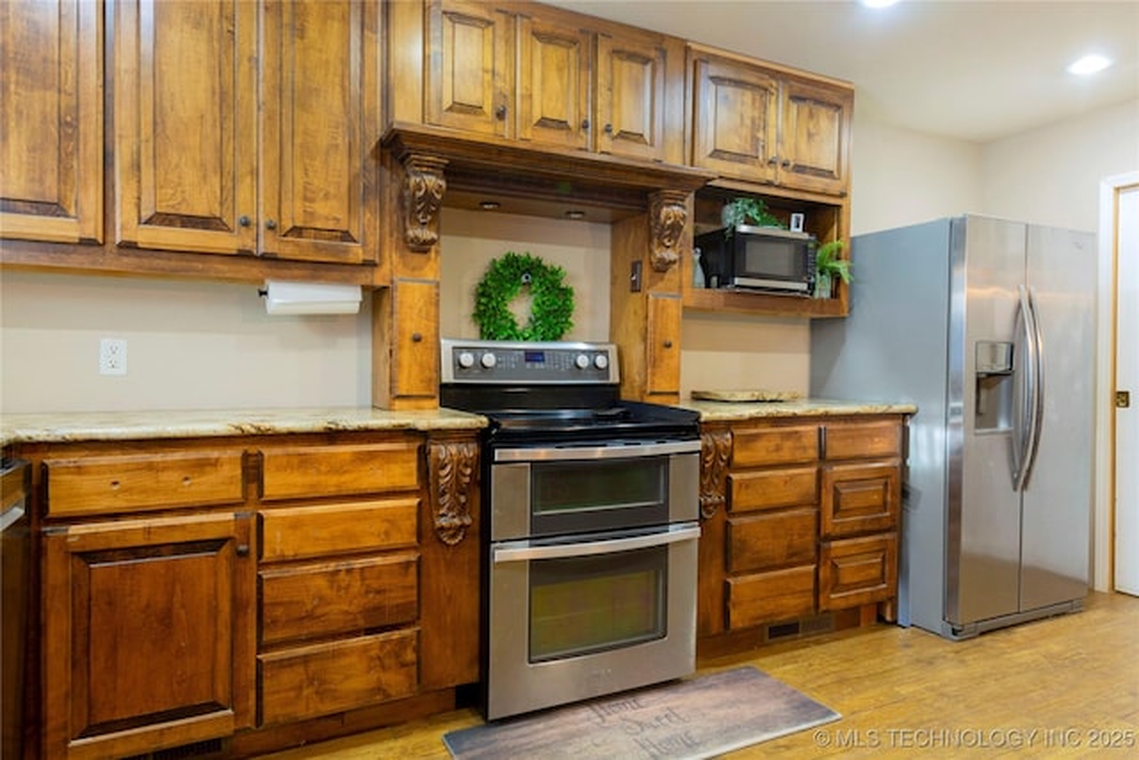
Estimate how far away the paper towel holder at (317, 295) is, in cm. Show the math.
Opposite edges: (259, 295), (362, 299)
Real size ≈ 34.4 cm
Size in pixels = √((362 - 259)² + (299 - 295)²) = 103 px
Focal length ≈ 700 px
Distance = focal length · real size / size in pixels = 700 · 34.4 / 103 = 233.8 cm
